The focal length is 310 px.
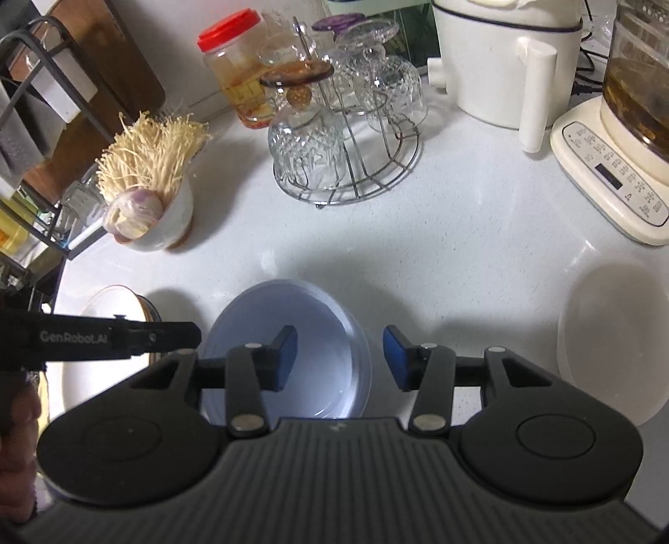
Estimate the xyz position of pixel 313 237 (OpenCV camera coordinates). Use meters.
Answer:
(-0.023, -0.019, 0.291)

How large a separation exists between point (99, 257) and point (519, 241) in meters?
0.58

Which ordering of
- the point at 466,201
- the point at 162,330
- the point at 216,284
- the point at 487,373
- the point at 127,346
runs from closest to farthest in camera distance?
1. the point at 487,373
2. the point at 127,346
3. the point at 162,330
4. the point at 466,201
5. the point at 216,284

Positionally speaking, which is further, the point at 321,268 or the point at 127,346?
the point at 321,268

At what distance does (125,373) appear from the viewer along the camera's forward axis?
266 mm

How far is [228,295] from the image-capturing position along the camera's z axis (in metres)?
0.29

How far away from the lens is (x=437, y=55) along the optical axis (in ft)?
1.17

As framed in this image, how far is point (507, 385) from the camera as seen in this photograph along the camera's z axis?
0.205ft

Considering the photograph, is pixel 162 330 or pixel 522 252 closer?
pixel 162 330

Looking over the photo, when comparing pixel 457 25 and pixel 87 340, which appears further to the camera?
pixel 457 25

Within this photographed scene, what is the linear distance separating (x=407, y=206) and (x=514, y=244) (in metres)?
0.10

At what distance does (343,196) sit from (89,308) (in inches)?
12.73

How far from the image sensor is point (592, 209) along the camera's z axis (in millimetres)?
219

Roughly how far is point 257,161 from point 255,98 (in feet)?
0.33

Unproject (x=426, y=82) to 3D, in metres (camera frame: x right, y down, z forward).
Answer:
(0.121, -0.241, 0.367)

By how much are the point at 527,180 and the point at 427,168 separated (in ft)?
0.34

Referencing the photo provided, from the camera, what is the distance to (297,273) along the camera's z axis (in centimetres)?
27.6

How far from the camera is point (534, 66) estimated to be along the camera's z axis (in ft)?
0.56

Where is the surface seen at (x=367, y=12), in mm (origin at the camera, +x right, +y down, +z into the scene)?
(35, -297, 289)

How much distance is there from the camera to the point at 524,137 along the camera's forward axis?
23.8cm

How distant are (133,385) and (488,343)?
0.22m

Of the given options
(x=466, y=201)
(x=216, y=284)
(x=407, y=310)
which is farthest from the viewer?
(x=216, y=284)

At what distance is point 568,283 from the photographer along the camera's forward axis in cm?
19.9
